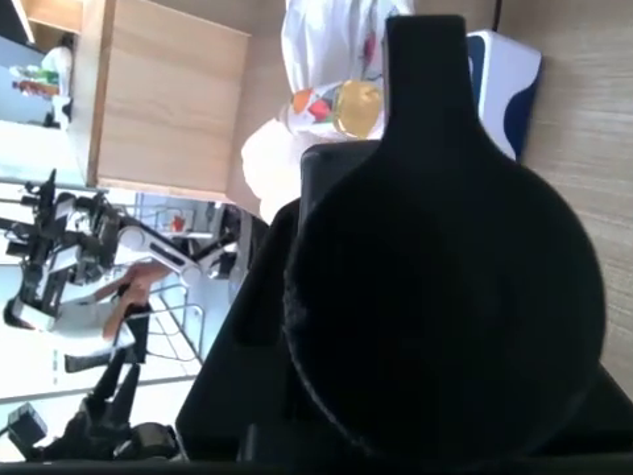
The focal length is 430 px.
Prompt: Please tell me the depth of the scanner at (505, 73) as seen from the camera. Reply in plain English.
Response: Approximately 1.0 ft.

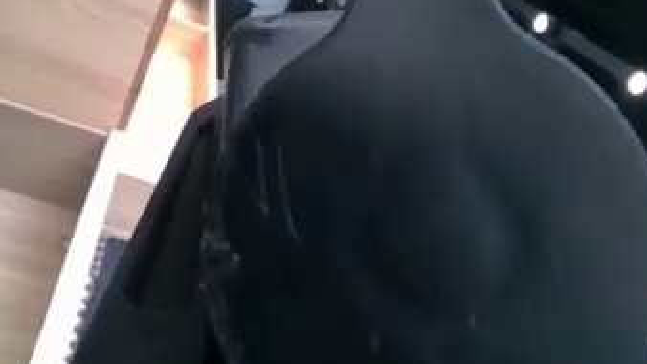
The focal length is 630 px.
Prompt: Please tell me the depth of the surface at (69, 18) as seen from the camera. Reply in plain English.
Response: Approximately 2.9 ft.

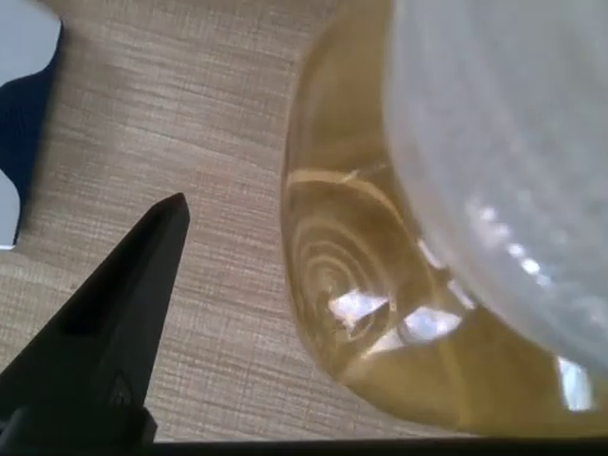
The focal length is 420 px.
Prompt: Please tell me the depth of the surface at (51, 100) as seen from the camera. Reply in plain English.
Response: Approximately 0.6 ft.

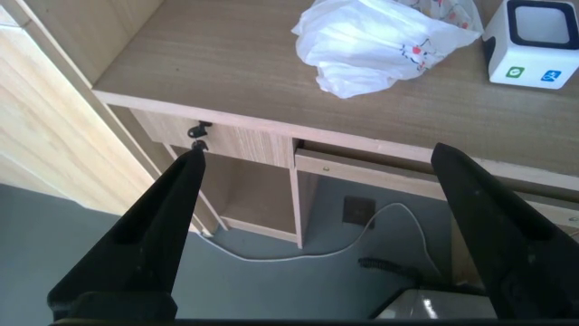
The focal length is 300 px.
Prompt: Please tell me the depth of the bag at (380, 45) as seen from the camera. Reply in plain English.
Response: Approximately 1.2 ft.

